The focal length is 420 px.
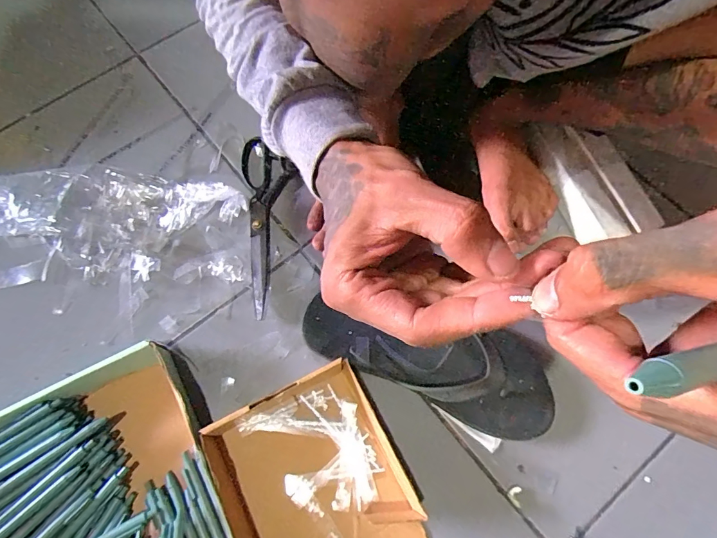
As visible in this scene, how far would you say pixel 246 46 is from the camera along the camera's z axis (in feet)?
0.933

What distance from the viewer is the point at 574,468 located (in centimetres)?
44.9

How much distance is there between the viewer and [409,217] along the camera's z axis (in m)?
0.189

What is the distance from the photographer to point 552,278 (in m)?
0.162

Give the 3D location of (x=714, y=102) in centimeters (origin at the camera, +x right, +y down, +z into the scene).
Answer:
(23.1, -10.9, 30.0)

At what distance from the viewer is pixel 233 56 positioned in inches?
11.67

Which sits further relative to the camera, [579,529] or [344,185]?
[579,529]

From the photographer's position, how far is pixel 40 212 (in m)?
0.457

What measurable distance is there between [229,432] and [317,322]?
0.145 meters

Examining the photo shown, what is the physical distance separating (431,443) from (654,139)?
1.120 ft

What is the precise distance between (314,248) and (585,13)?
1.054 ft

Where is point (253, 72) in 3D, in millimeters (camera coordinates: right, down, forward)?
(-74, -135, 280)

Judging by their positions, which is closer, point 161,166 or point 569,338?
point 569,338

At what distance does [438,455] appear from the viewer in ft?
1.430

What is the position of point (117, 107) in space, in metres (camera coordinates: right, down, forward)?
(-0.340, -0.227, 0.554)

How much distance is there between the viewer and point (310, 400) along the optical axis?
440 millimetres

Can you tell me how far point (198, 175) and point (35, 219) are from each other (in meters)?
0.196

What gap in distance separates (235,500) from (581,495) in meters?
0.342

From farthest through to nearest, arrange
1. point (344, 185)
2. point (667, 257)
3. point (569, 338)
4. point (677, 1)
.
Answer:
point (677, 1) → point (344, 185) → point (569, 338) → point (667, 257)

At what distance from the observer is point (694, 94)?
1.016ft

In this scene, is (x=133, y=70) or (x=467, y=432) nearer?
(x=467, y=432)

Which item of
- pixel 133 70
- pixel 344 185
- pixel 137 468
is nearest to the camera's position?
pixel 344 185

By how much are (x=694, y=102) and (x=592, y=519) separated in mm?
375
